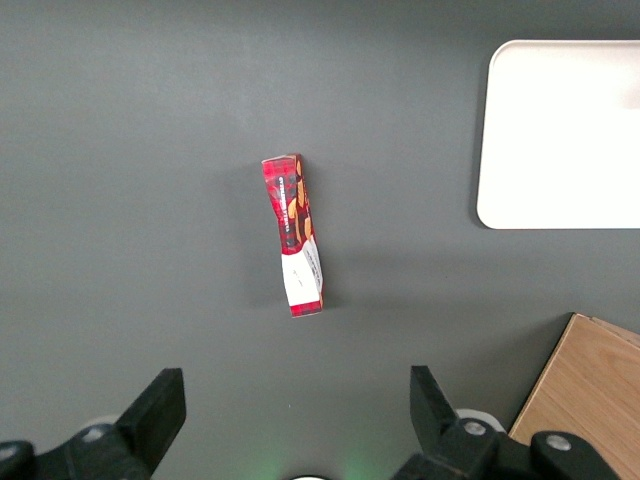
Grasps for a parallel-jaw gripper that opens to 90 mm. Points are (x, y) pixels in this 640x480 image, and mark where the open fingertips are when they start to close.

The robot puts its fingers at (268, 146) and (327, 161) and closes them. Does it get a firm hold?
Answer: No

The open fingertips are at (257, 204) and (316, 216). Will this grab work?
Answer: Yes

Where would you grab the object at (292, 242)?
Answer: [[269, 264], [314, 216]]

